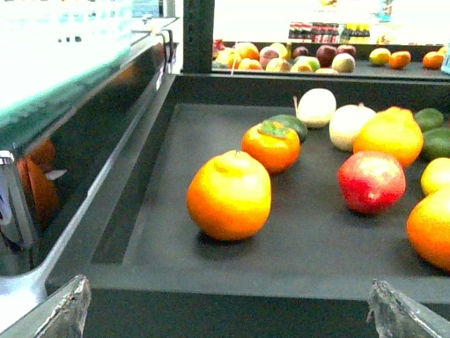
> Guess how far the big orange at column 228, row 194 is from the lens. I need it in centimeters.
~34.2 cm
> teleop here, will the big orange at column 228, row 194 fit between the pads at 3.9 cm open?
No
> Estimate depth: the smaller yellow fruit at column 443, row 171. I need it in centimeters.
~44.7 cm
